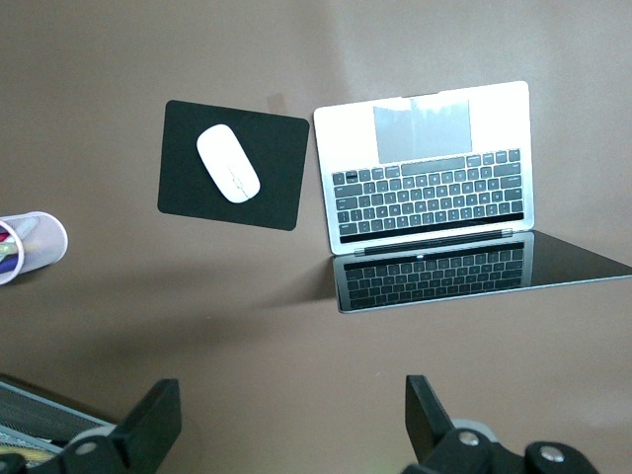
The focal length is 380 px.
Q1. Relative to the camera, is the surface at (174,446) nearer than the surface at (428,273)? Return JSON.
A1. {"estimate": false}

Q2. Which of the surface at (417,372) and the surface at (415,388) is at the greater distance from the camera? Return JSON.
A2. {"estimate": "surface at (417,372)"}

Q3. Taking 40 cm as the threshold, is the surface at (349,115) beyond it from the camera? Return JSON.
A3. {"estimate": true}

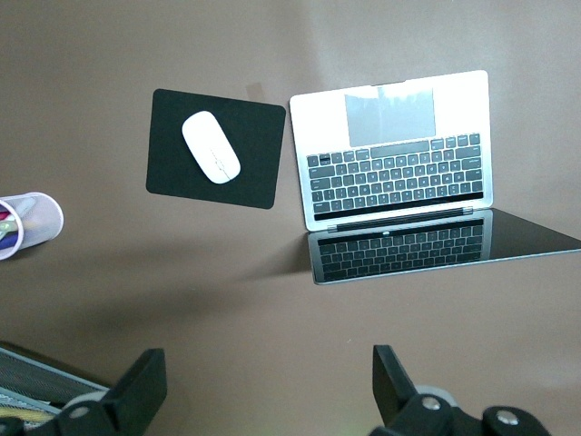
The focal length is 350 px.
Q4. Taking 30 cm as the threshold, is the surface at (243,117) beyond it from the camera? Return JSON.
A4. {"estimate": true}

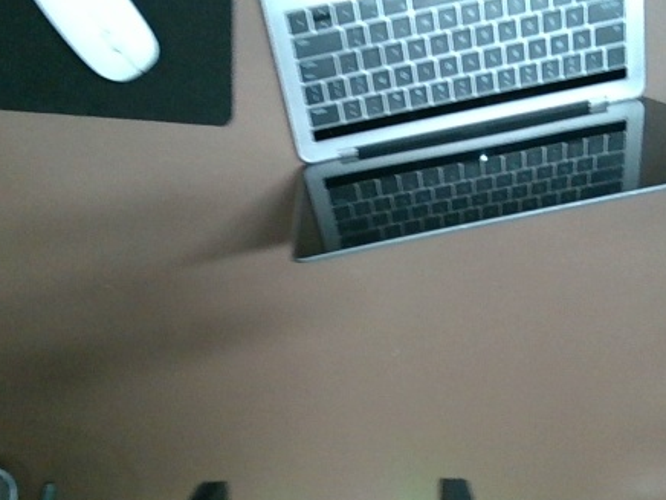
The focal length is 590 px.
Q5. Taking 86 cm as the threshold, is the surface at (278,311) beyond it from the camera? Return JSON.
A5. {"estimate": false}

